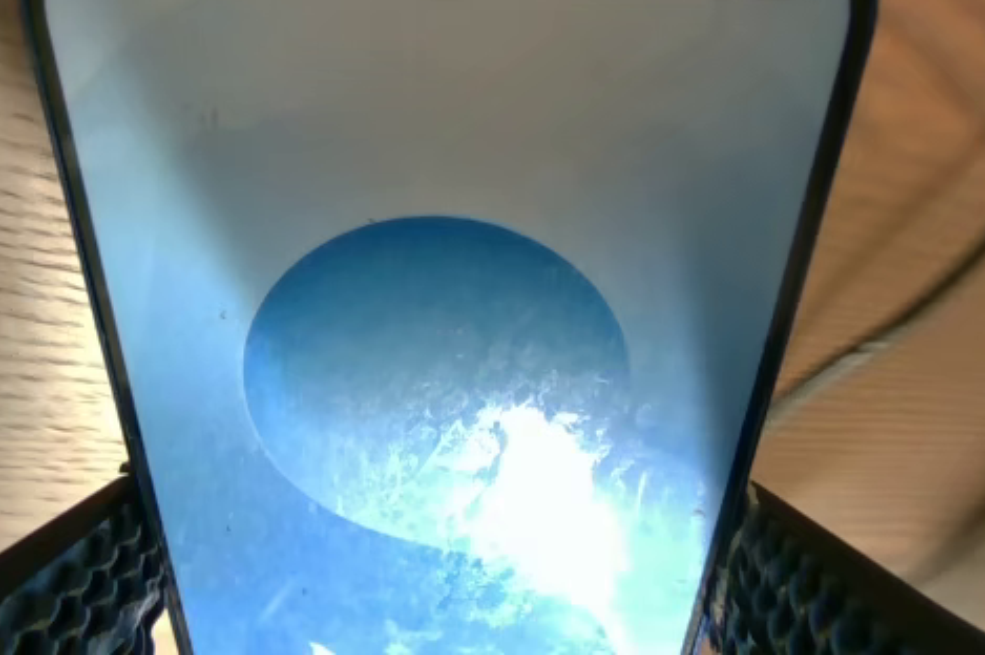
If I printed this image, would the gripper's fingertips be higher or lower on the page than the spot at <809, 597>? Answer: Higher.
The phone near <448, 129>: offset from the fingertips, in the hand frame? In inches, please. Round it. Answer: 0 in right, then 2 in up, then 0 in back.
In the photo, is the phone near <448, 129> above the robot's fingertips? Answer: Yes.
